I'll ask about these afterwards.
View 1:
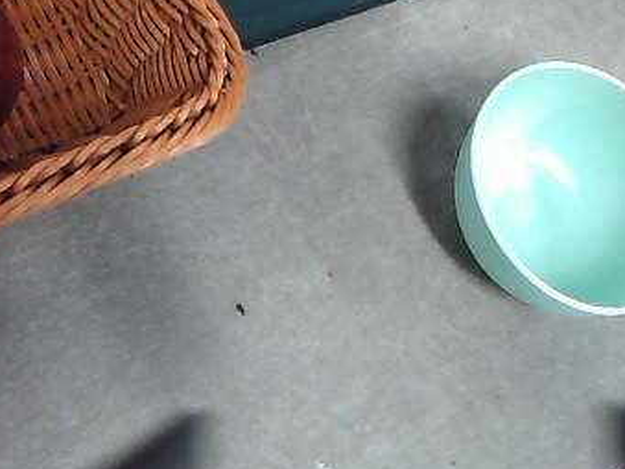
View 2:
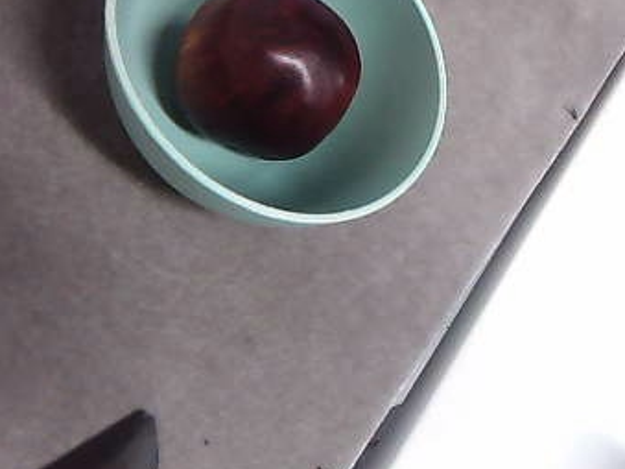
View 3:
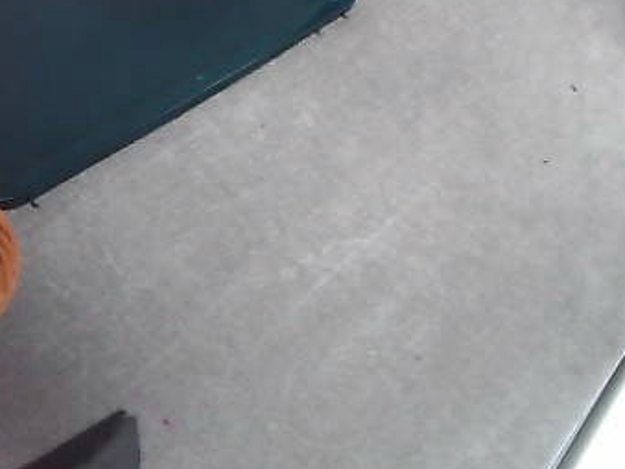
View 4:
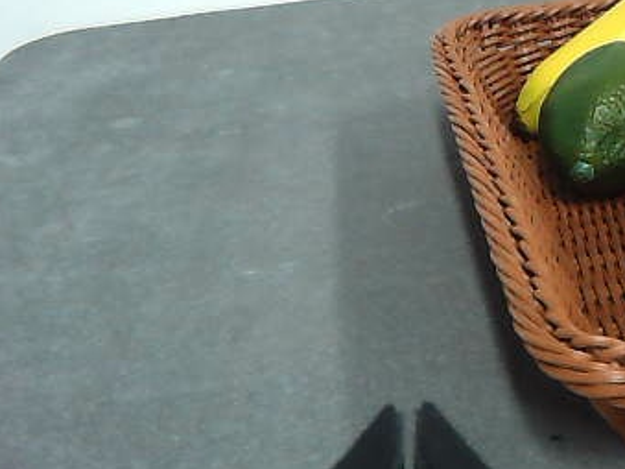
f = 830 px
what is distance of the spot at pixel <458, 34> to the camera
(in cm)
Depth: 42.4 cm.
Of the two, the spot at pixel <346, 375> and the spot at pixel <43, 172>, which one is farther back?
The more distant is the spot at pixel <43, 172>.
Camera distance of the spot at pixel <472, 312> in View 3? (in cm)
Around 43.4 cm.
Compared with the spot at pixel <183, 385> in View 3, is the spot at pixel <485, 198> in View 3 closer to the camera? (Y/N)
N
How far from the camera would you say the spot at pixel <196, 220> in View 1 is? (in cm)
The depth is 35.8 cm.
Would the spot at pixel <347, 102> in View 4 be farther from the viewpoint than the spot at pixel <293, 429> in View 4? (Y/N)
Y
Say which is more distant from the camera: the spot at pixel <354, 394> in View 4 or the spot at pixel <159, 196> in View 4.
The spot at pixel <159, 196> in View 4 is the farther one.
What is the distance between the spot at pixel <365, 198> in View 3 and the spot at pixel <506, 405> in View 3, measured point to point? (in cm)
It comes to 12.9 cm.
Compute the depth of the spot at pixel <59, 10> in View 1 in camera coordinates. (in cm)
Roughly 35.9 cm from the viewpoint.
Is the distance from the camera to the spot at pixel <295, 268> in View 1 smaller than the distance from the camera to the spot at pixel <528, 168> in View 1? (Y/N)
Y
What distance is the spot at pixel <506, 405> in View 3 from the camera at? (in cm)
Looks like 41.5 cm.
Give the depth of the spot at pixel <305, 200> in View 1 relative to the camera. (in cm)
Looks like 37.7 cm.
